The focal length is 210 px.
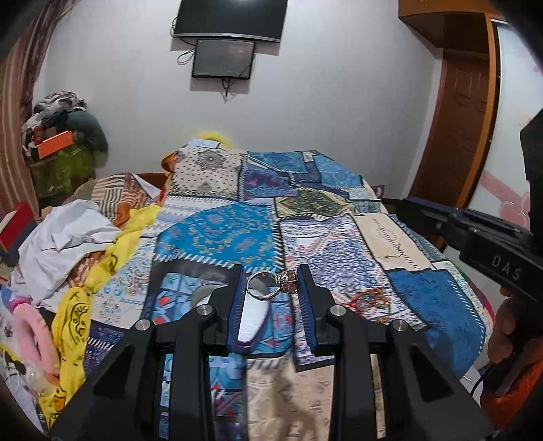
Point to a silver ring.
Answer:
[261,287]

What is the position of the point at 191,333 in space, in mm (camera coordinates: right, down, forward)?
(-29, 42, 64)

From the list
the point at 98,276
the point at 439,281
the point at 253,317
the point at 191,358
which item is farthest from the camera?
the point at 98,276

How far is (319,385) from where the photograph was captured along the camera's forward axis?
0.157 m

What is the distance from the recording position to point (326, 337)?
0.226 feet

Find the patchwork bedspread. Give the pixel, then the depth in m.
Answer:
(217, 233), 0.380 m

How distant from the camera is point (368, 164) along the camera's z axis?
5.928 feet

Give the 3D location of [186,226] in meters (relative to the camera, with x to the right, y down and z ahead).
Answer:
(-0.158, 0.014, 0.362)

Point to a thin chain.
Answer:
(395, 253)

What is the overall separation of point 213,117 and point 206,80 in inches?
11.26

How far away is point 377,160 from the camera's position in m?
1.794

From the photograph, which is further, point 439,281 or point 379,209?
point 379,209

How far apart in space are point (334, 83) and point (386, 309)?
5.381 ft

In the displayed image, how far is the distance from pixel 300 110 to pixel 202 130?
744 mm

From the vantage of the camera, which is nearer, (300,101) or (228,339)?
(228,339)

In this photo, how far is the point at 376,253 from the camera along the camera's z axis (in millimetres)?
352

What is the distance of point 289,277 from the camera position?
0.122 m

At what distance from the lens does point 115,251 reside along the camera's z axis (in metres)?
0.358

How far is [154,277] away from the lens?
0.281 meters

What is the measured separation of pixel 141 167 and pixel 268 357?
65.33 inches
